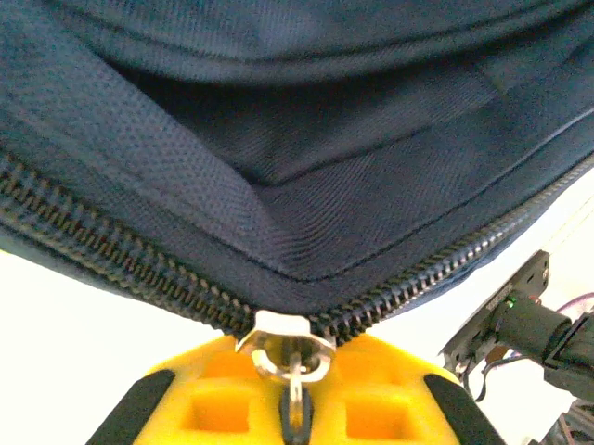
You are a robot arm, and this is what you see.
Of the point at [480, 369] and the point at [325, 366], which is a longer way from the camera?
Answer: the point at [480, 369]
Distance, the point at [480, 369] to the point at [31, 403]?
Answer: approximately 45.8 centimeters
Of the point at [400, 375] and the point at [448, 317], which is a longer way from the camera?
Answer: the point at [448, 317]
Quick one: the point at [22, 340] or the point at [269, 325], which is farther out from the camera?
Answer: the point at [22, 340]
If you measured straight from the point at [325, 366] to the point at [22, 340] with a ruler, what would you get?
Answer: approximately 16.4 centimeters
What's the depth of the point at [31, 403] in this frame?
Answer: approximately 17.2 centimeters
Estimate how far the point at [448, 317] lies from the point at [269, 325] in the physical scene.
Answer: approximately 36.2 centimeters
